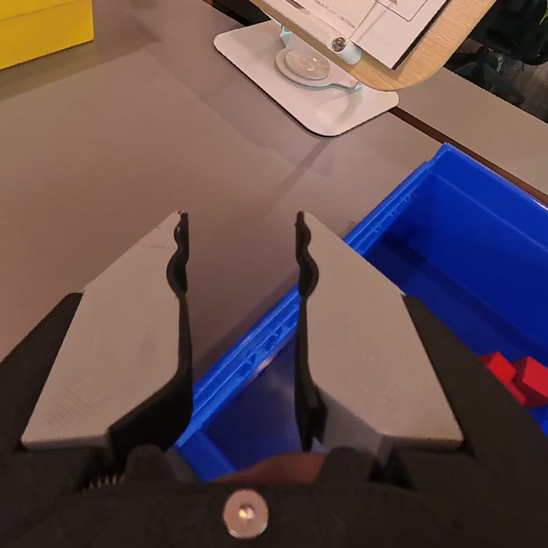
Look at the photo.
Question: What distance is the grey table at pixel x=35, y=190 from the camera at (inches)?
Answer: 12.6

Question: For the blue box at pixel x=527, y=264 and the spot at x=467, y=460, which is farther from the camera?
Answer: blue box at pixel x=527, y=264

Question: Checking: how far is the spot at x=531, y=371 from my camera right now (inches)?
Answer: 12.4

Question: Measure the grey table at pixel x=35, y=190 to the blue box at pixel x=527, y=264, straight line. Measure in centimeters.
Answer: 42.4

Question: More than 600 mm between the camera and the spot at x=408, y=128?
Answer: no

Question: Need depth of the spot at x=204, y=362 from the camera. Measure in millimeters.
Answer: 285

